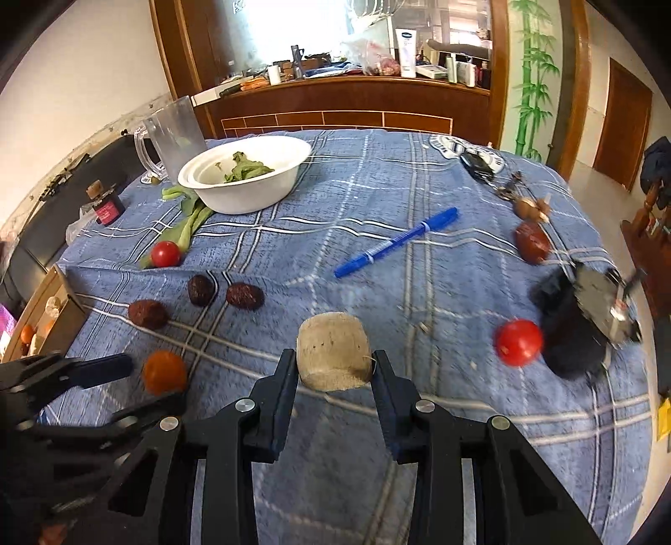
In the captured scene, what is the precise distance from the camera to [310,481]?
0.352ft

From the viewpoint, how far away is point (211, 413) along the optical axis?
0.14 m

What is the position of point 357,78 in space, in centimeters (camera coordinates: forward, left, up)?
(55.5, -7.5, 60.9)

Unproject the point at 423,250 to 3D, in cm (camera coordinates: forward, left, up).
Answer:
(20.0, -7.5, 3.2)

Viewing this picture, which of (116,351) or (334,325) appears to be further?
(116,351)

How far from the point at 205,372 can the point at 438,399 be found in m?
0.15

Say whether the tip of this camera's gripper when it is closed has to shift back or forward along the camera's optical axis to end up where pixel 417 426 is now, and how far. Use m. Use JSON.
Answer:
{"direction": "back", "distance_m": 0.061}

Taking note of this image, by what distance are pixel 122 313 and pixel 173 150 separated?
25.4 centimetres

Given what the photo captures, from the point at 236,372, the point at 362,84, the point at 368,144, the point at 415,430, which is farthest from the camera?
the point at 362,84

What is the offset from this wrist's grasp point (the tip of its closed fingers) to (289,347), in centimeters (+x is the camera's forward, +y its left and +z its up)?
(3.1, 2.8, -0.1)

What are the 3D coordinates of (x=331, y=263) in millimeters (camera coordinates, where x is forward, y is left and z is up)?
(198, 0, 20)

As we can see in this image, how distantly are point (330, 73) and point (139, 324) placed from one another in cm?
86.4

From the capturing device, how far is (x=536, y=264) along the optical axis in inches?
6.78

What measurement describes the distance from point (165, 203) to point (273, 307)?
0.31 metres

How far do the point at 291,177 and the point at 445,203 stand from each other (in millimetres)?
160

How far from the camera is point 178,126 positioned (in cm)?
26.7

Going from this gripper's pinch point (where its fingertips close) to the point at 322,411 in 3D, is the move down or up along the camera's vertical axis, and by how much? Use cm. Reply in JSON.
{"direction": "down", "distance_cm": 3.1}

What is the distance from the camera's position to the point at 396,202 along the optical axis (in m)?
0.24

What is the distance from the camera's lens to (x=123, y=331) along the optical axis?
181mm

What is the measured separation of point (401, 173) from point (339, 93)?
1.855 ft

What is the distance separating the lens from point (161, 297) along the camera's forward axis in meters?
0.20

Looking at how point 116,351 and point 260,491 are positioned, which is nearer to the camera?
point 260,491

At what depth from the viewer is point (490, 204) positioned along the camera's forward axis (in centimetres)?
22.8

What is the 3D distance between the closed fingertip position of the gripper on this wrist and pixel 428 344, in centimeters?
6.0

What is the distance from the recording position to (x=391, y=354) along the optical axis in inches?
5.71

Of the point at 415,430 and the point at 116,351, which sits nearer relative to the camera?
the point at 415,430

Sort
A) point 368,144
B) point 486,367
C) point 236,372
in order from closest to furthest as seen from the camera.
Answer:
1. point 486,367
2. point 236,372
3. point 368,144
